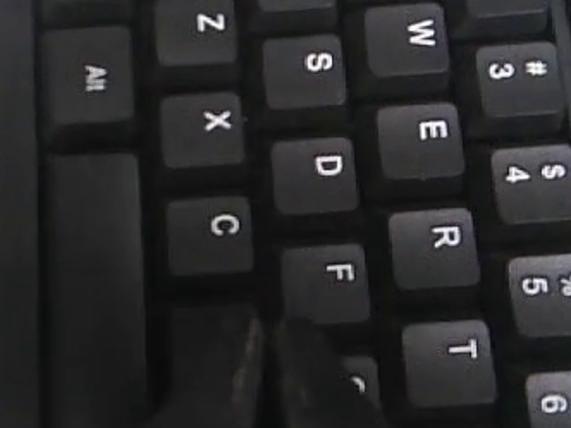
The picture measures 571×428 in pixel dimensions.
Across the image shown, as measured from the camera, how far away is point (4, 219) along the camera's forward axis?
147 mm

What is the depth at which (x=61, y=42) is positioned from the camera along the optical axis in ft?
0.495

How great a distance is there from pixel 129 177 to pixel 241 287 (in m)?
0.027

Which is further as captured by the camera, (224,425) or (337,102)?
(337,102)

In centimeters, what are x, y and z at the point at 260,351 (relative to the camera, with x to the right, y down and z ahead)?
(-0.3, 1.7, 10.3)

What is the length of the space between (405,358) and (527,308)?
0.022 meters

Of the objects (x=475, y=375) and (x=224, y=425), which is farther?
(x=475, y=375)

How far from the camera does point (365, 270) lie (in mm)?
143

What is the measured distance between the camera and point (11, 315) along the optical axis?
0.471ft

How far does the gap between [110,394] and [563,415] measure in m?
0.073

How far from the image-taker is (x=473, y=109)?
0.150 metres

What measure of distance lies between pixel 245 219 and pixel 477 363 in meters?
0.045

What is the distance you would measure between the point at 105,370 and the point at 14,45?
62mm

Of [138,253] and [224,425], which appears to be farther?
[138,253]

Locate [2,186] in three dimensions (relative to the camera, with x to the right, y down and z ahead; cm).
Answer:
(-5.0, -0.5, 14.8)

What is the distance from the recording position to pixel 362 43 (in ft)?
0.498

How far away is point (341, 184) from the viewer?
14.6 cm

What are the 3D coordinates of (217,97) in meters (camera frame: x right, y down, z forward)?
(-0.012, -0.021, 0.148)

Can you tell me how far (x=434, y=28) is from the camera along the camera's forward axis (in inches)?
5.99

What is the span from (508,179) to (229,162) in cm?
4.8

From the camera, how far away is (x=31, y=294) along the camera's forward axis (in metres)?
0.144
